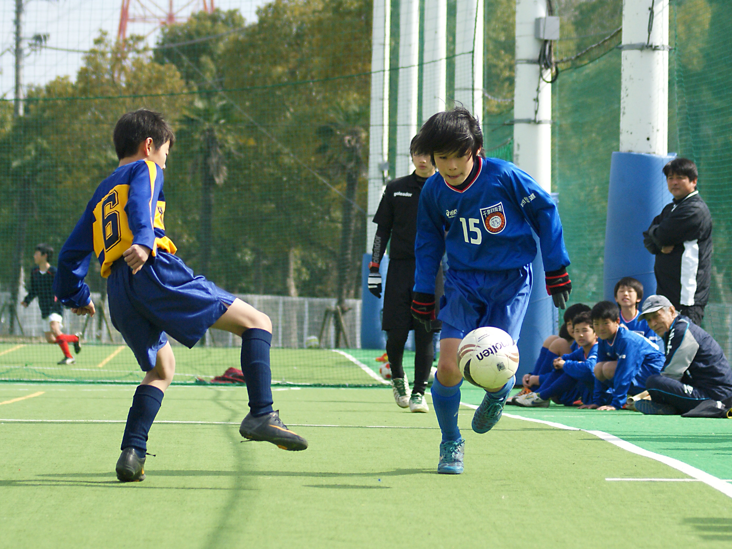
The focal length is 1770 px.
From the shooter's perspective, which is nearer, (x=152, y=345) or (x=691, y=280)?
(x=152, y=345)

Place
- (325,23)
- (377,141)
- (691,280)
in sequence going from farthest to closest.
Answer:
(325,23) > (377,141) > (691,280)

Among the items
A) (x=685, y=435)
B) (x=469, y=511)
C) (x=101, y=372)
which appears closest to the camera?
(x=469, y=511)

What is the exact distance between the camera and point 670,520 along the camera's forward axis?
6021 millimetres

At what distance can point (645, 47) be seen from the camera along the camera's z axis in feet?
59.2

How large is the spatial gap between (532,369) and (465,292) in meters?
11.5

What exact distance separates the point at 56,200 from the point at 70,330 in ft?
14.0

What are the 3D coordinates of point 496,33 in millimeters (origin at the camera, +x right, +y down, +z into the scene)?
(2739, -5064, 37223)

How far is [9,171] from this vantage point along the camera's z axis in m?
40.5

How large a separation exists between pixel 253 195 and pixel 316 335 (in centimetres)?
682

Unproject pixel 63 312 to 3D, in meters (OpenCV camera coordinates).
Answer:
(-5.62, 0.71, 32.83)

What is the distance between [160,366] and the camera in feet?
26.4

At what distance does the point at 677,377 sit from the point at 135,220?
7.63 metres

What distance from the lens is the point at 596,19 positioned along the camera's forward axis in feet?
123

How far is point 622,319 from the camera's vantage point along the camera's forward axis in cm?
1658

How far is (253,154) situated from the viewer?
59.2m

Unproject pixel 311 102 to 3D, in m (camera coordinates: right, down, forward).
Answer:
(-1.70, -5.42, 55.72)

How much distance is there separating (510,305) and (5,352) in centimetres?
2696

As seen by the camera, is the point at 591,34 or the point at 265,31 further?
the point at 265,31

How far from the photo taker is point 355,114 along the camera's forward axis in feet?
195

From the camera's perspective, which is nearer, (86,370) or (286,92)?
(86,370)

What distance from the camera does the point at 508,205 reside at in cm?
842

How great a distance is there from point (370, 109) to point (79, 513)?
1739 inches
